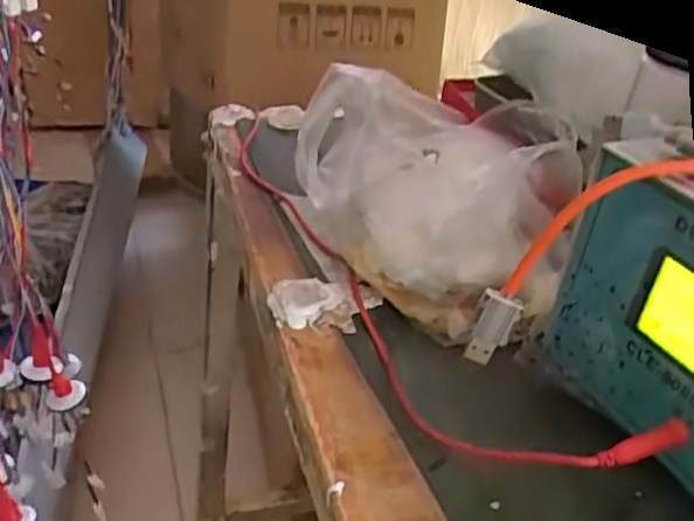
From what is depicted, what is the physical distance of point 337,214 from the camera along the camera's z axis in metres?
0.432

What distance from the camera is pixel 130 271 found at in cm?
128.2

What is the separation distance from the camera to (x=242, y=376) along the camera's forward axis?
875 mm

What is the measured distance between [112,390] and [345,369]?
111.3 cm

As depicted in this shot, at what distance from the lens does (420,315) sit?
418mm

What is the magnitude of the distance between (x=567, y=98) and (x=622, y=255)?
0.284m

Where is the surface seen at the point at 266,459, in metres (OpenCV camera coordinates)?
(-0.106, 0.264, 0.956)

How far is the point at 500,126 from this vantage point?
44.8cm

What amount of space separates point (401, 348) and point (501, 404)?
6.3 cm

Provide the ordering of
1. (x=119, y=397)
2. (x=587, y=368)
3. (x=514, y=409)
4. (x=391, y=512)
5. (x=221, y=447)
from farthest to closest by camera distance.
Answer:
1. (x=119, y=397)
2. (x=221, y=447)
3. (x=514, y=409)
4. (x=587, y=368)
5. (x=391, y=512)

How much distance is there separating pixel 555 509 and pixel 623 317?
0.309 feet

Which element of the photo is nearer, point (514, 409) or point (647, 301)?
point (647, 301)

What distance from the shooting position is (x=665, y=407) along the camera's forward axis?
0.322 metres

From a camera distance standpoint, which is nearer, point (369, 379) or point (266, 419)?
point (369, 379)

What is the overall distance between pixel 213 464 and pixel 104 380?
0.578 metres

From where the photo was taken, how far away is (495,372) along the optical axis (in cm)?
40.0

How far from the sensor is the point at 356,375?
37.9cm

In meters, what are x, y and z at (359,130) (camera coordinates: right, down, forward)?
(0.007, -0.077, 0.428)

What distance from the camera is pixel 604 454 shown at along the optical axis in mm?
306

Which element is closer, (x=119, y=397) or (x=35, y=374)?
(x=35, y=374)

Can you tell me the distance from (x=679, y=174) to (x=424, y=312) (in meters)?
0.160

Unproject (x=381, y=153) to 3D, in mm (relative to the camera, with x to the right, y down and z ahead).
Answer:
(21, -66, 444)

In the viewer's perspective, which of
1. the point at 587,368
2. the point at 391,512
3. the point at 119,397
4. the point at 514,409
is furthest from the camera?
the point at 119,397
